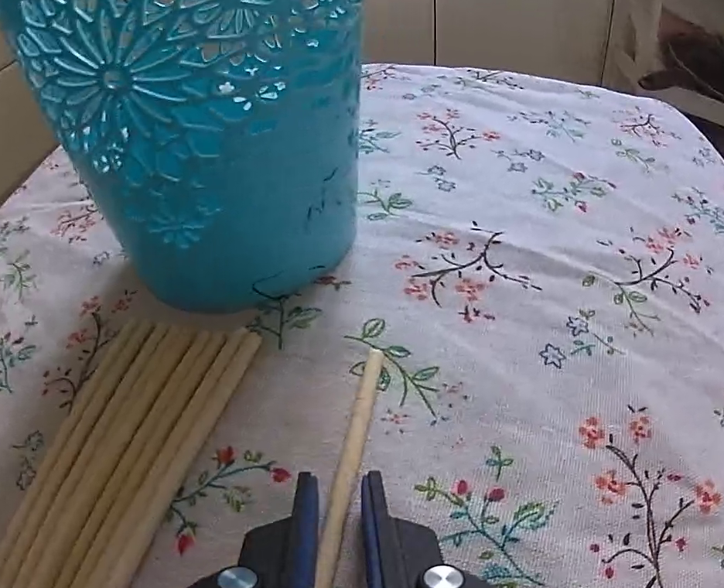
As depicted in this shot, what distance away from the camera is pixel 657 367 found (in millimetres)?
146

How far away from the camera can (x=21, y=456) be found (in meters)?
0.132

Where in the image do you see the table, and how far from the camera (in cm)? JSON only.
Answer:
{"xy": [613, 319], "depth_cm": 16.3}

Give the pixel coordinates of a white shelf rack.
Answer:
[721, 32]

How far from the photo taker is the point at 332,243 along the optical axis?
18.0cm

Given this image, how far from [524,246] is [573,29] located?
2.937ft

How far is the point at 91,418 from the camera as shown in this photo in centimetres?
14.2

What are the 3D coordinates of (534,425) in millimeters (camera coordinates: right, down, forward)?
(53, 38, 135)

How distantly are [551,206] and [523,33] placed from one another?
855 mm

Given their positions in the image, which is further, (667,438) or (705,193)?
(705,193)

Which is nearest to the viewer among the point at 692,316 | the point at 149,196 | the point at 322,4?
the point at 322,4

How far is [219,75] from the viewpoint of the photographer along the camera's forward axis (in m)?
0.109

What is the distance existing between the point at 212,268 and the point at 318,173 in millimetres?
48

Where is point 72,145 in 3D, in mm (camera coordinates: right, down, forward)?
(-87, -50, 122)

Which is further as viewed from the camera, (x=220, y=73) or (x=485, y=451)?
(x=485, y=451)

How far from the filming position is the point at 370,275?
185 mm

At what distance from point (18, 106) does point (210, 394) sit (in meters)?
1.406

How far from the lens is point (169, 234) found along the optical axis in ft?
0.484

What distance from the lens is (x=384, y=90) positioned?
0.315 meters
